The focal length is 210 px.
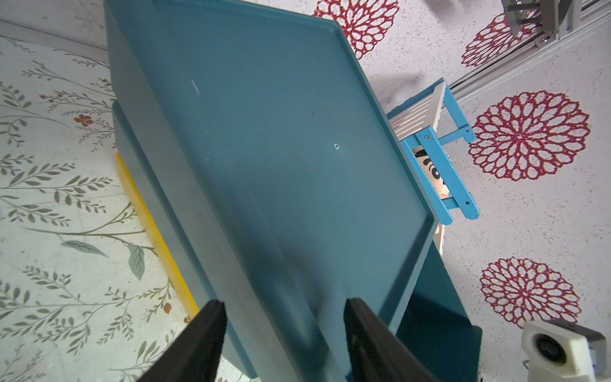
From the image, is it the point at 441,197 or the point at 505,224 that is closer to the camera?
the point at 441,197

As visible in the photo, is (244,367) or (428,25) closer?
(244,367)

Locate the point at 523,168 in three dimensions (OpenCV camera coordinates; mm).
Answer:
(626, -53, 572)

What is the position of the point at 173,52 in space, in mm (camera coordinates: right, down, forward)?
(-51, -56, 94)

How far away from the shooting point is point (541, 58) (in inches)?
21.41

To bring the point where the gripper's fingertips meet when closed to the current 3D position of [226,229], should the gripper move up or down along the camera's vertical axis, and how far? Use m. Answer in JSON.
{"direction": "up", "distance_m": 0.035}

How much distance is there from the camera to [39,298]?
0.629ft

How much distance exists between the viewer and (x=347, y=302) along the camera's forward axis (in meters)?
0.09

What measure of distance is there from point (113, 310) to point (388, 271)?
0.864 ft

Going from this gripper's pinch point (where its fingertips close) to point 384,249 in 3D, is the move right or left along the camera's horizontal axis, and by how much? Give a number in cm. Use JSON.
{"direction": "right", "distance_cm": 6.5}

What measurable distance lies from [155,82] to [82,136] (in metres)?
0.24

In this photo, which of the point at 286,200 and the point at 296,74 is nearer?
the point at 286,200

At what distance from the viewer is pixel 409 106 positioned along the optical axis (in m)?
0.57

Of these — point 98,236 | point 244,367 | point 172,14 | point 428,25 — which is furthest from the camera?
point 428,25

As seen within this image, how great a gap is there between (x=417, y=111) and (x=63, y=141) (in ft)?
1.98

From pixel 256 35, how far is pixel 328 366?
0.560 ft

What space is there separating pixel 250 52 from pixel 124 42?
62 mm

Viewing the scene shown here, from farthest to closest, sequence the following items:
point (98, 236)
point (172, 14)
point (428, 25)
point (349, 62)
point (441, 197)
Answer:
point (428, 25)
point (441, 197)
point (98, 236)
point (349, 62)
point (172, 14)

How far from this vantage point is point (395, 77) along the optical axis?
54.7cm

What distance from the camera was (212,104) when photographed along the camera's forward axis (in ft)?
0.34

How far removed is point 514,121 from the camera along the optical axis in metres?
0.59

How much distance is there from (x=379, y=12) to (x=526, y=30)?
439mm

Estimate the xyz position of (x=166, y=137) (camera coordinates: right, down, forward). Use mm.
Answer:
(-58, -23, 100)

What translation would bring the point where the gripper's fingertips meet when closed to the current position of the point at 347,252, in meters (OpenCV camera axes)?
(0.033, -0.015, 0.031)

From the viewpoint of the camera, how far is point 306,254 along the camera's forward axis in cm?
11.0

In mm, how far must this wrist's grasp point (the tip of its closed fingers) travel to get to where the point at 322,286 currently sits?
21

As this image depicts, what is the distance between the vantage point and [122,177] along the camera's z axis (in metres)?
0.23
